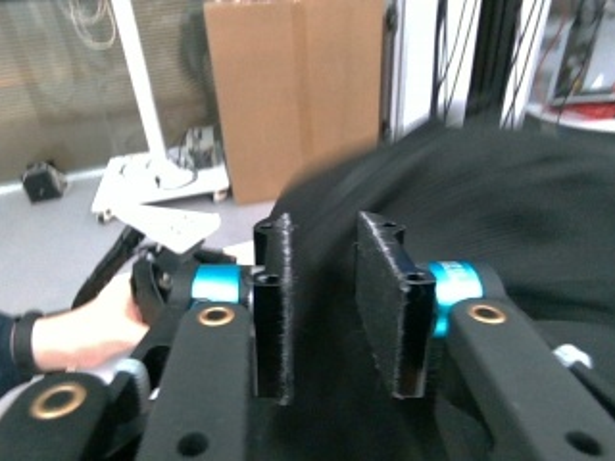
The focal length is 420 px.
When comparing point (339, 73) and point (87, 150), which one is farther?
point (87, 150)

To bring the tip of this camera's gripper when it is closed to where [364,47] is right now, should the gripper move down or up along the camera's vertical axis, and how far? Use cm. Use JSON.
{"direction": "up", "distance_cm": 80.8}

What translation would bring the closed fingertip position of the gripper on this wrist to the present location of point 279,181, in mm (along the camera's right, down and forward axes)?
(-142, -248, 1942)

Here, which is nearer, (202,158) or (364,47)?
(364,47)

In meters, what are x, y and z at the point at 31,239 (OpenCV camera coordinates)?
(-1.286, 0.040, 1.862)

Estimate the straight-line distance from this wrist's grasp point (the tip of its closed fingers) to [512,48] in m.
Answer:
1.434

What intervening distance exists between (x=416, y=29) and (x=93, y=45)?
5.282 ft

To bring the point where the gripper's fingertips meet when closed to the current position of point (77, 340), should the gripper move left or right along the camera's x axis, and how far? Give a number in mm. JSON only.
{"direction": "left", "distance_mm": 208}

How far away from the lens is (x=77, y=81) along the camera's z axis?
7.118 ft

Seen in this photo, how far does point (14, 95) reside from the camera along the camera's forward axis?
212.0cm

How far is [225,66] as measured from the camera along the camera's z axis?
1.731 m

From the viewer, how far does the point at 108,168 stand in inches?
91.38

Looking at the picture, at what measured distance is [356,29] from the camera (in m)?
1.788

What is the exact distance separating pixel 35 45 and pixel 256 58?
123.2 cm

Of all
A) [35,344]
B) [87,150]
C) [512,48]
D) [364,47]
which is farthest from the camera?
[87,150]

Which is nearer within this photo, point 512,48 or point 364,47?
point 512,48

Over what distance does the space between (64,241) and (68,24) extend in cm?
111.6

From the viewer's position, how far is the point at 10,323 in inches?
14.32

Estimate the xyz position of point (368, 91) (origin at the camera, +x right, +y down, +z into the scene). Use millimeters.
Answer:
(275, -641, 1940)

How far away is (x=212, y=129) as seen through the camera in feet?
7.815

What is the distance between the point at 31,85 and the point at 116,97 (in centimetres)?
42.5

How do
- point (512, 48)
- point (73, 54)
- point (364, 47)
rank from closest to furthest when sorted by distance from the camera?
point (512, 48) → point (364, 47) → point (73, 54)

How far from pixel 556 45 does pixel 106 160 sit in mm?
2899

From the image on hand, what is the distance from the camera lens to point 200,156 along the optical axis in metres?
2.205

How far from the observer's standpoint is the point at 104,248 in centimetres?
176.6

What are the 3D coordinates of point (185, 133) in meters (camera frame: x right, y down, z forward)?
(-0.705, -0.560, 2.367)

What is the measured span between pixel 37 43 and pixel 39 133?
481 mm
